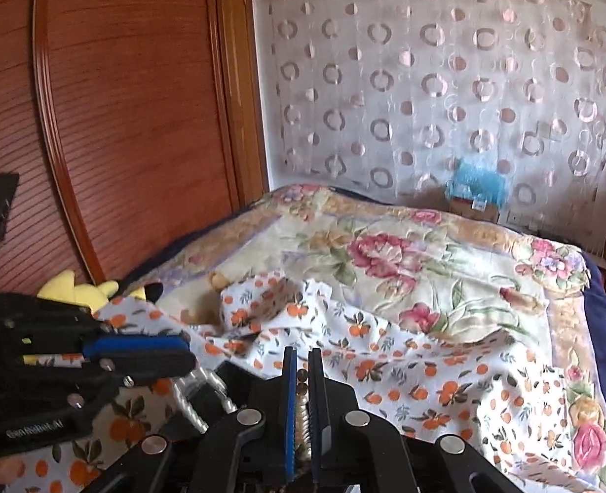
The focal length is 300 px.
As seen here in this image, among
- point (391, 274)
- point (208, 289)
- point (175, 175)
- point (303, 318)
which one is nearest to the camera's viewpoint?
point (303, 318)

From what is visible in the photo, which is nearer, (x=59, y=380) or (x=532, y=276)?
(x=59, y=380)

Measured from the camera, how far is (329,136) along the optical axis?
197.1 cm

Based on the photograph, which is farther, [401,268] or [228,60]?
[228,60]

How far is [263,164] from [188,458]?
7.593 ft

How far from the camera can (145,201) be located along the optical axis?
933 millimetres

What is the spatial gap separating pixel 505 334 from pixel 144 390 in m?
0.593

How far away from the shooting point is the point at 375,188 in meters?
1.980

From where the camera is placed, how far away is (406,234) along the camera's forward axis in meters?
1.078

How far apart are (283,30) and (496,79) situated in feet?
4.542

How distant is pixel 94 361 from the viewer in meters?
0.110

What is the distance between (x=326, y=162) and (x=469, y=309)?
1581mm

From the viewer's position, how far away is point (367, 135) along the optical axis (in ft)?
6.026

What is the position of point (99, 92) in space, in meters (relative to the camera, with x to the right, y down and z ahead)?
(-0.596, -0.483, 0.673)

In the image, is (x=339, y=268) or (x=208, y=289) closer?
(x=208, y=289)

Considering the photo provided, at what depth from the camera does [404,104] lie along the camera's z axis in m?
1.622

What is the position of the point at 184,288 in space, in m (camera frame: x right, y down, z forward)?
(-0.317, 0.106, 0.768)

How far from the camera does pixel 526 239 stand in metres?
0.961

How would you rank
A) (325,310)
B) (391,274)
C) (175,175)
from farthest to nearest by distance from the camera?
(175,175) > (391,274) > (325,310)

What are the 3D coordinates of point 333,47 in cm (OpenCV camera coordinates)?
(19.4, -128.0, 163.9)

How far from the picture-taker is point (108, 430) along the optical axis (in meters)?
0.208

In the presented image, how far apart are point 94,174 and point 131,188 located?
15.2 centimetres

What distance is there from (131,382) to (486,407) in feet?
1.619
